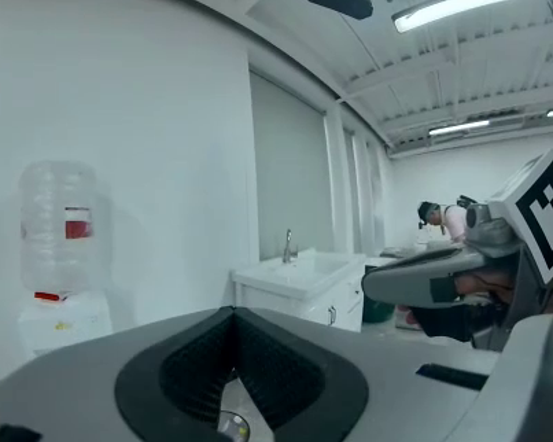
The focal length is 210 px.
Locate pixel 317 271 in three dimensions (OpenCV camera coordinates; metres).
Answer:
(0.354, 0.424, 1.764)

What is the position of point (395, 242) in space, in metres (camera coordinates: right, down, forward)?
(2.993, 0.544, 5.016)

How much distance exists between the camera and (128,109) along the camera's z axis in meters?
0.774

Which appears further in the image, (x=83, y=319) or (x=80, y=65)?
(x=80, y=65)

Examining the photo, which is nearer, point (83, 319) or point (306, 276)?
point (83, 319)

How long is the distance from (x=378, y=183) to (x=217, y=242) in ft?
13.066

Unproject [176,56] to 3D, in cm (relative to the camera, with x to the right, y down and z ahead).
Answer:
(-57.8, -102.9, 96.0)

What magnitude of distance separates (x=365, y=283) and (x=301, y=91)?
2637 millimetres

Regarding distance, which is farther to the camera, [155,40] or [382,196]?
[382,196]

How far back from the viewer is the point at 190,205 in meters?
1.051

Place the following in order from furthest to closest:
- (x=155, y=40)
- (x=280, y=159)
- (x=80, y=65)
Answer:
(x=280, y=159)
(x=155, y=40)
(x=80, y=65)

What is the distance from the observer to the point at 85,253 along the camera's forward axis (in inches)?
19.89

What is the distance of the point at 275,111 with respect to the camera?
193.5 cm

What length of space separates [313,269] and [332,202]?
1.303 metres

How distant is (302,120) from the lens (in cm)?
233.8

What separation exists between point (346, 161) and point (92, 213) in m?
2.939

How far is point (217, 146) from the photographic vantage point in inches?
47.28

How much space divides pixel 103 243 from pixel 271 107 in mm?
1851

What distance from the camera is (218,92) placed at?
3.974 feet

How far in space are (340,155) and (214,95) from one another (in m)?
2.012

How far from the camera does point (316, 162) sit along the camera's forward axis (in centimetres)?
251.2

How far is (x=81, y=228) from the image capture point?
485 mm

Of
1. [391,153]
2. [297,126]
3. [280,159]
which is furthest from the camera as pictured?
[391,153]
